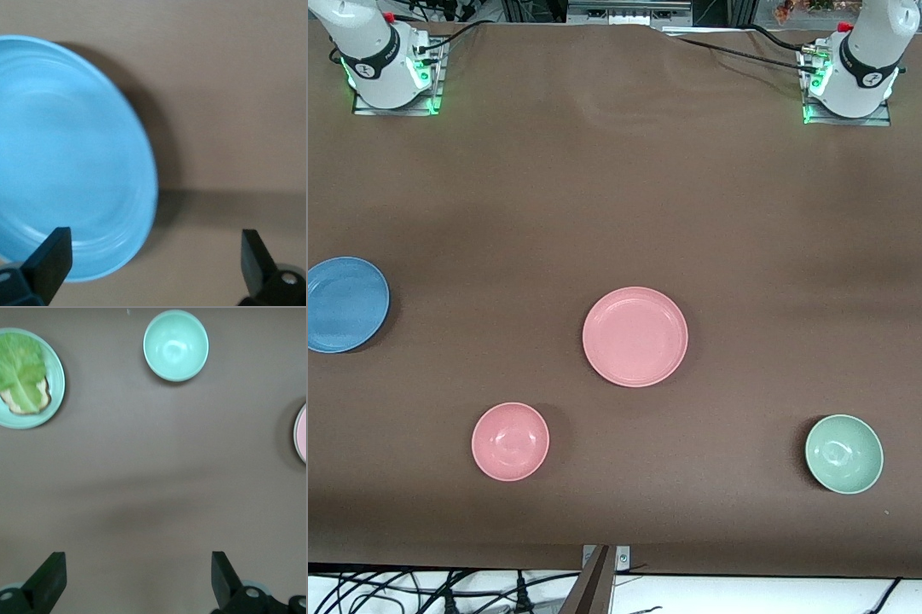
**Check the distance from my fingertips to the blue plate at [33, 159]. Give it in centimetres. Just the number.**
14.1

